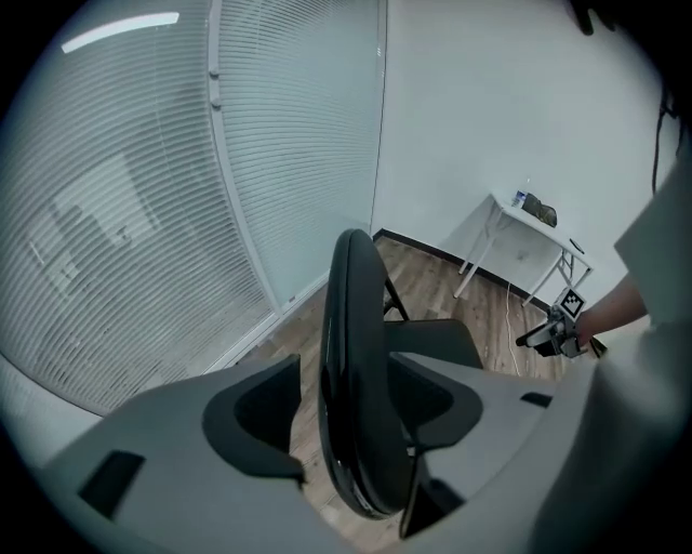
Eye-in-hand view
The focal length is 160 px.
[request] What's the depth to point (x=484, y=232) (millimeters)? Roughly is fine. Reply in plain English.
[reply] Its depth is about 1114 mm.
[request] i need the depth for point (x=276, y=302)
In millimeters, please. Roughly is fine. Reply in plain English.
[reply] I'd estimate 912 mm.
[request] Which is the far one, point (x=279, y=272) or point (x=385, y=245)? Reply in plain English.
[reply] The farther one is point (x=385, y=245).
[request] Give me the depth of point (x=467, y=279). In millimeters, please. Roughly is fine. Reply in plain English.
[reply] About 1055 mm.
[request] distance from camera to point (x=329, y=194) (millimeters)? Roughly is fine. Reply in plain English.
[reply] 899 mm.
